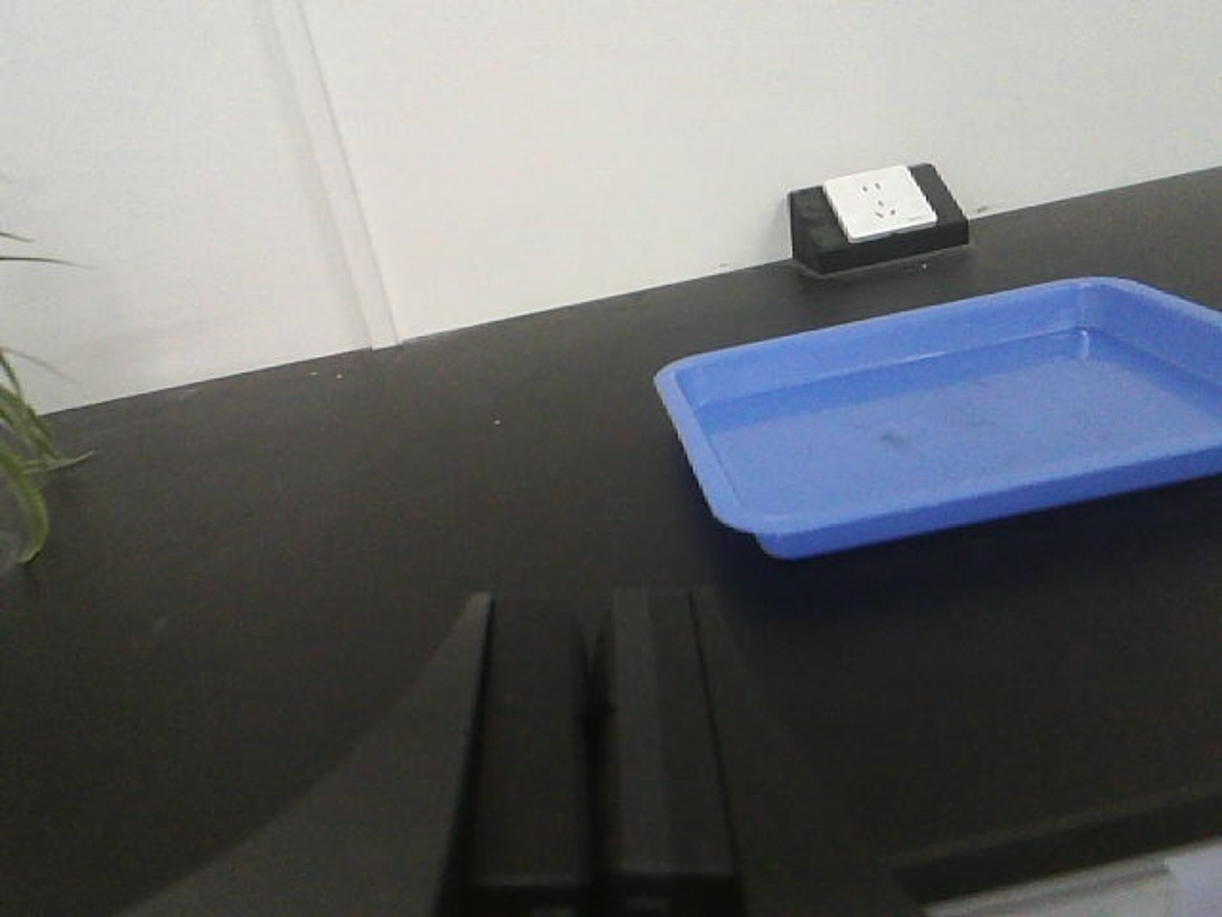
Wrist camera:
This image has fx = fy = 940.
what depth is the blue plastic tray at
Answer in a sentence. It's roughly 22.2 in from the lens.
